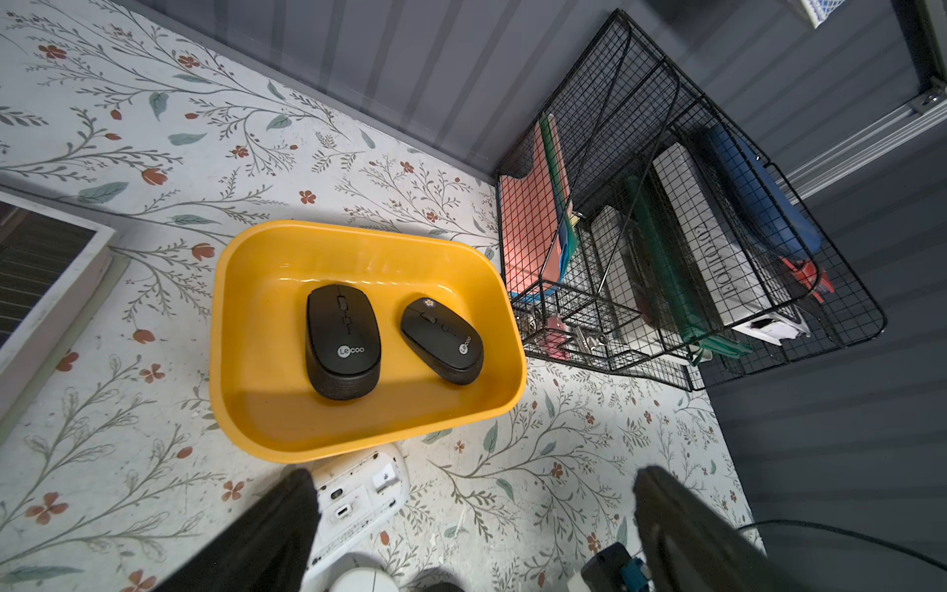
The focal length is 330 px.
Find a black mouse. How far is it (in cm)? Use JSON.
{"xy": [343, 340], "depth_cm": 27.0}
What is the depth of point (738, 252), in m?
0.398
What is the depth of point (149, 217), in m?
0.265
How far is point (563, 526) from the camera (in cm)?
34.2
